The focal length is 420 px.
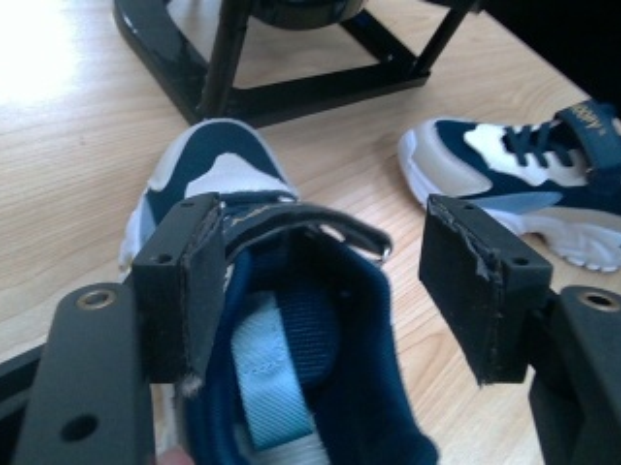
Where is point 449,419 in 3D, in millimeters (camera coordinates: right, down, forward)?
(74, 100, 226)

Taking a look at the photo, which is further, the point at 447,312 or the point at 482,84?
the point at 482,84

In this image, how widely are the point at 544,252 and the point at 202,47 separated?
318mm

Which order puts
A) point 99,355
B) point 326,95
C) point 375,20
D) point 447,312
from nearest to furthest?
point 99,355, point 447,312, point 326,95, point 375,20

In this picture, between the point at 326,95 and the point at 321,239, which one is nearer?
the point at 321,239

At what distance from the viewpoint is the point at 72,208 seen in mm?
215

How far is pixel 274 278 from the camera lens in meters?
0.163

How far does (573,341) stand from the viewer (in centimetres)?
6.5

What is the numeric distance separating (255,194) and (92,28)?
0.725 ft

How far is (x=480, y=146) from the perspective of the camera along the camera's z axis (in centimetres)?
29.7

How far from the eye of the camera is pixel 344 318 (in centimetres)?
16.0

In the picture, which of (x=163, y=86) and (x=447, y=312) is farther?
(x=163, y=86)

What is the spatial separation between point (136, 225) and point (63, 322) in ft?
0.432

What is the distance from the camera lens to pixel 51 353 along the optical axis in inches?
2.35

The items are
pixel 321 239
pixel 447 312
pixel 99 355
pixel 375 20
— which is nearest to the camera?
pixel 99 355

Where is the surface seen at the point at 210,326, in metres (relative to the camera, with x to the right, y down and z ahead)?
(-0.022, 0.021, 0.093)

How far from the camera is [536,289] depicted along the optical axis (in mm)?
78

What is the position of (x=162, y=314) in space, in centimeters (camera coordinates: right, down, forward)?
(-2.7, 1.5, 7.6)

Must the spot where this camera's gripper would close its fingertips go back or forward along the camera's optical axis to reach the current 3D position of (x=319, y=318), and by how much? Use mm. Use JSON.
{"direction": "forward", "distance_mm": 51}

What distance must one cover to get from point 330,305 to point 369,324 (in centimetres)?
2.3

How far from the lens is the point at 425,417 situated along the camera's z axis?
222mm

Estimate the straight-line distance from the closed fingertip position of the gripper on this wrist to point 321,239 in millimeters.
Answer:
47

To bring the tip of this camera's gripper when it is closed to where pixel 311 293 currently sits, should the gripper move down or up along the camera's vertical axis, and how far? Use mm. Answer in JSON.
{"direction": "down", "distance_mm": 22}

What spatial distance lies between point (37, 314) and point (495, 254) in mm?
187

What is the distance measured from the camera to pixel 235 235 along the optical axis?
0.428 feet

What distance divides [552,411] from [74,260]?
0.202 metres

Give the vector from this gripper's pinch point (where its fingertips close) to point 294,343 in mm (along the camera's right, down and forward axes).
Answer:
(-12, 39, 44)
